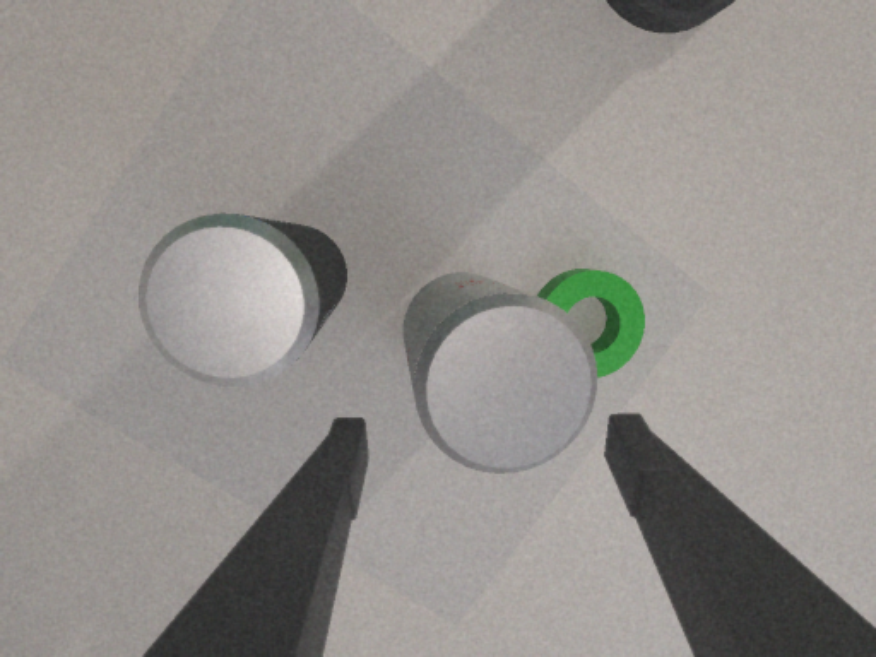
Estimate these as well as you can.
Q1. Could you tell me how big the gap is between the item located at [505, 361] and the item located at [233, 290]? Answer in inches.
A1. 1.4

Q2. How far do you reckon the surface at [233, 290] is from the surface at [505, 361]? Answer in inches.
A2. 3.5

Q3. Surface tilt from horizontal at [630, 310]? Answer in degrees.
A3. 0

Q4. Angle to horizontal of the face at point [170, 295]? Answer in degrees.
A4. 0

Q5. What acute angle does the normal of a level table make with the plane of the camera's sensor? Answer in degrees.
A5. 79

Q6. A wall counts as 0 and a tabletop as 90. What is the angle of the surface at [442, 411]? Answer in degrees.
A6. 90

